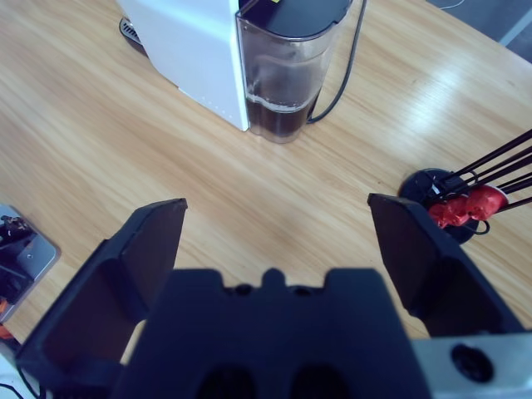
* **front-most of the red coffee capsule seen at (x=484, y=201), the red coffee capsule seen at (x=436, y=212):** The red coffee capsule seen at (x=484, y=201)
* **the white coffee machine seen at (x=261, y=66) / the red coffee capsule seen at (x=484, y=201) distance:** 9.8 inches
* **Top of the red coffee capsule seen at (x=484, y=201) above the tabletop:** 4.3 inches
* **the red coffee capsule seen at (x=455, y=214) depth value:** 10.5 inches
